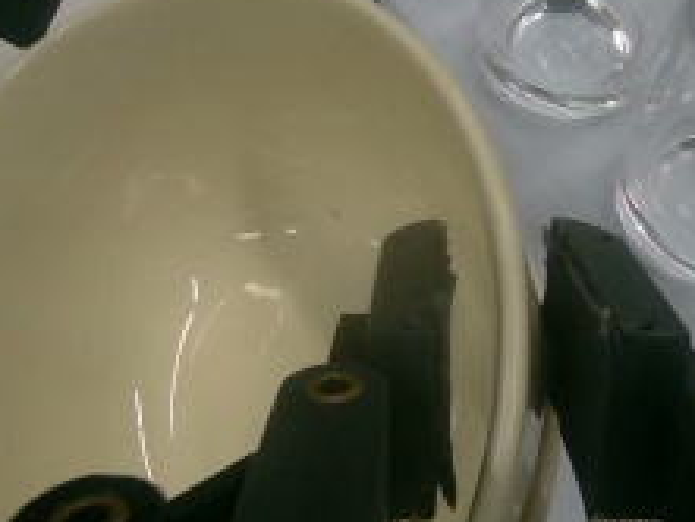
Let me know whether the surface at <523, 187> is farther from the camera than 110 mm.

Yes.

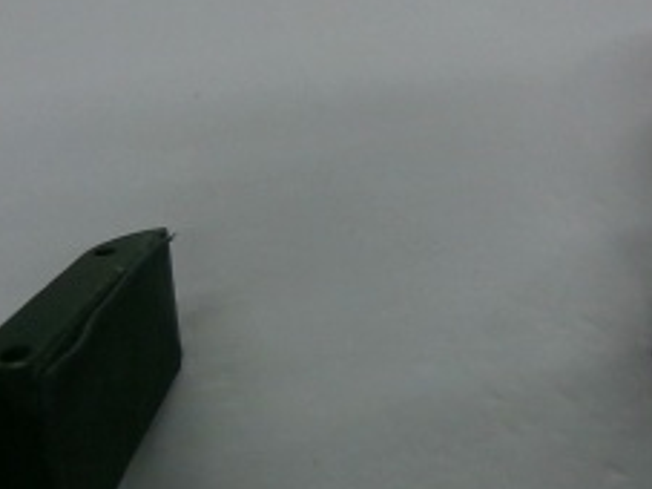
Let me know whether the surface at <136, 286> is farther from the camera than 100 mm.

No.

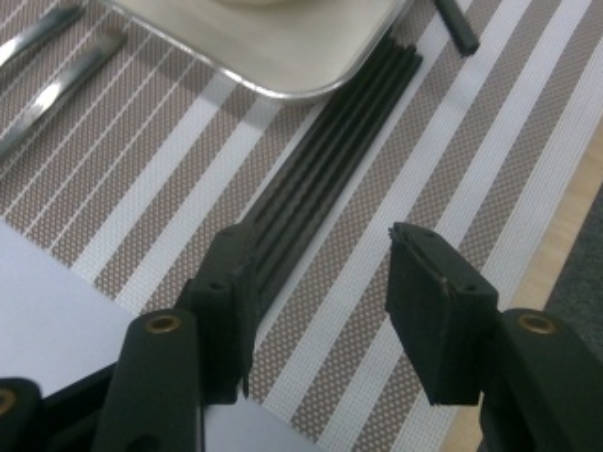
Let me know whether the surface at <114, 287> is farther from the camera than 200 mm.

No.

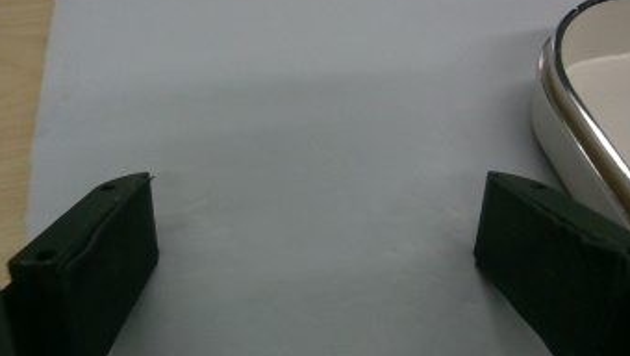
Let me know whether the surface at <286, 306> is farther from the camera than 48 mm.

Yes.

